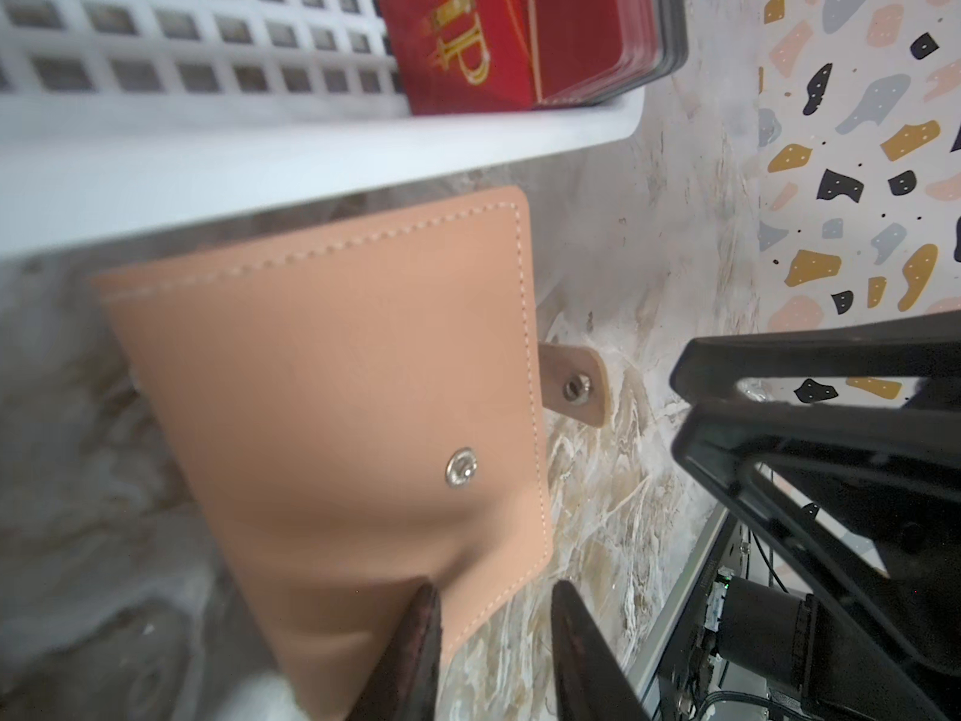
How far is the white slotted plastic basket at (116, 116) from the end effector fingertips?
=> about 4.5 in
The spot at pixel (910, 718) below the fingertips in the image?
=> yes
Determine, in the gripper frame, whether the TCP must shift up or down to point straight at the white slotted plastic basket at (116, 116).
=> up
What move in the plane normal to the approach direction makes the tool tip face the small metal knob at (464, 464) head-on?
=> left by 0.3 in, up by 1.1 in
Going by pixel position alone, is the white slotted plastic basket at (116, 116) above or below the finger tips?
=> above
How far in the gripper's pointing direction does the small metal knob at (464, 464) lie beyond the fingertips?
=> about 0.5 in
